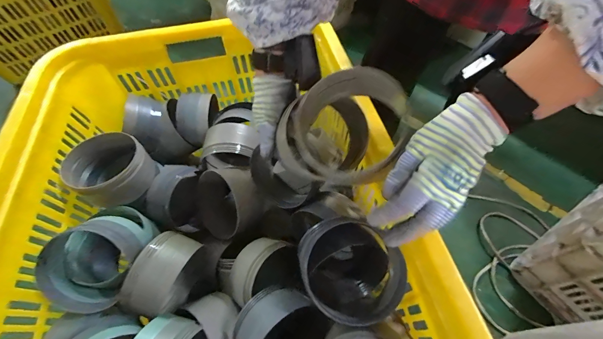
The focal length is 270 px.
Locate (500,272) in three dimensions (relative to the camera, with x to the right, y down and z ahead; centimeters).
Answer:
(50.0, 25.8, 66.8)

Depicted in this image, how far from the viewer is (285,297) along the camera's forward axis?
38.5 centimetres

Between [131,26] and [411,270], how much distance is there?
1.549 meters

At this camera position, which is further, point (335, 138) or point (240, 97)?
point (240, 97)

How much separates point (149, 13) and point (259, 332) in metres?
1.527

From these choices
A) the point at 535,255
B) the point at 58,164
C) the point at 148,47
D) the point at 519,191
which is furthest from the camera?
the point at 519,191

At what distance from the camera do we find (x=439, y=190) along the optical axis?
0.251m

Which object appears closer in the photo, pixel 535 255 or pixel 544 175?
pixel 535 255

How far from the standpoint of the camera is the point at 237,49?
0.621 meters

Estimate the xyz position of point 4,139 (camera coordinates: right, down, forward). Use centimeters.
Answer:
(-46.8, -4.8, 41.9)

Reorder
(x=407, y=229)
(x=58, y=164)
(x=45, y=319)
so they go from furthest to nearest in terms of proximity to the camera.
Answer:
1. (x=58, y=164)
2. (x=45, y=319)
3. (x=407, y=229)

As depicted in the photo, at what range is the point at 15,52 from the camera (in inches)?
39.69

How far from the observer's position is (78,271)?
1.546 ft

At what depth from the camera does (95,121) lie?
591mm

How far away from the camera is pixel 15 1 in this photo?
90.0 cm

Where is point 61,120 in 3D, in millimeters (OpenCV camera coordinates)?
(-461, -94, 510)

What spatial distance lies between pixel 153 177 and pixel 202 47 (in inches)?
12.08

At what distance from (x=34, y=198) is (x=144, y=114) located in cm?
24.3

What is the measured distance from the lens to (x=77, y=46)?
54.2 centimetres

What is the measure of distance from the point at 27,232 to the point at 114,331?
8.18 inches

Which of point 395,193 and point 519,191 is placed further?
point 519,191

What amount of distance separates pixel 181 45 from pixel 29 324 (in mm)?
551

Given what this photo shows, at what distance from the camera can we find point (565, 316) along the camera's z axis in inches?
23.15
